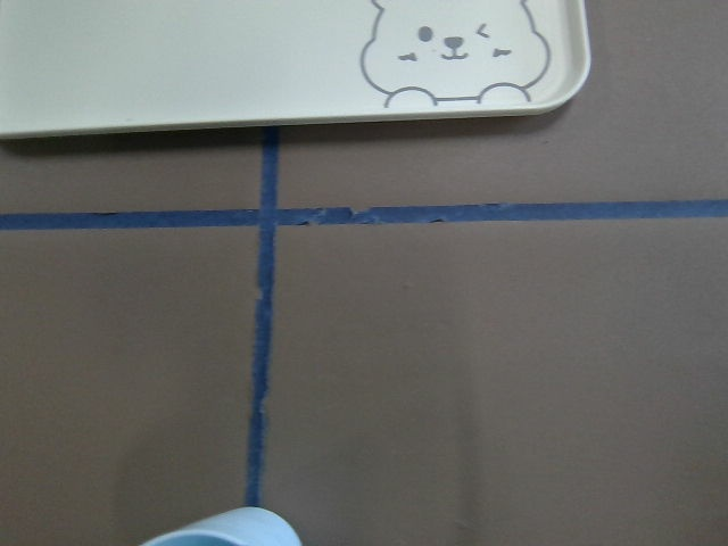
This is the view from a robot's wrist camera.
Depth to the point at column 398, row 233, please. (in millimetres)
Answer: Around 299 millimetres
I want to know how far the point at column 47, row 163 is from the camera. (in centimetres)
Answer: Around 31.6 centimetres
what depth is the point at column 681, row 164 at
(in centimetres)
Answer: Around 30.0 centimetres
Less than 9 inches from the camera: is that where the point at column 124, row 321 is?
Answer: No
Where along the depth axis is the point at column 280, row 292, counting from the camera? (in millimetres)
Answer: Around 295 millimetres
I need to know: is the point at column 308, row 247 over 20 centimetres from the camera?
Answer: Yes
